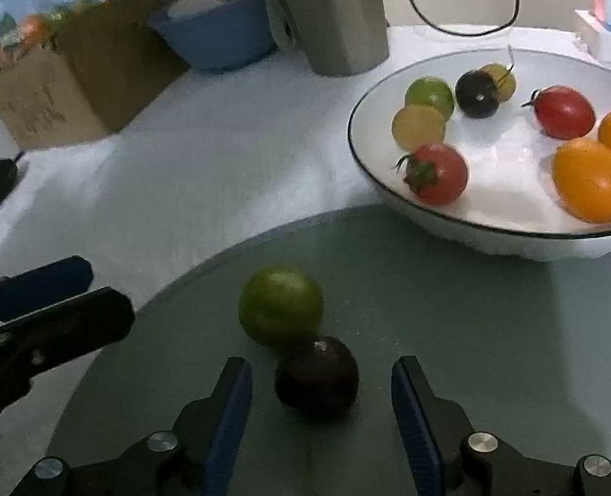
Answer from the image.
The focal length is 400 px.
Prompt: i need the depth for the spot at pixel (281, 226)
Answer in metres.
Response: 0.203 m

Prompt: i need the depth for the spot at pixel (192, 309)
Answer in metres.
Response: 0.183 m

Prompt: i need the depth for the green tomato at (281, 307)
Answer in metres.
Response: 0.138 m

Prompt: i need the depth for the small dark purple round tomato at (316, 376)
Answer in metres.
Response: 0.118 m

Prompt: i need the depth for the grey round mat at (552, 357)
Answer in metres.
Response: 0.115 m

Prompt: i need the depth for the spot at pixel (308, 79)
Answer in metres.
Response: 0.322 m

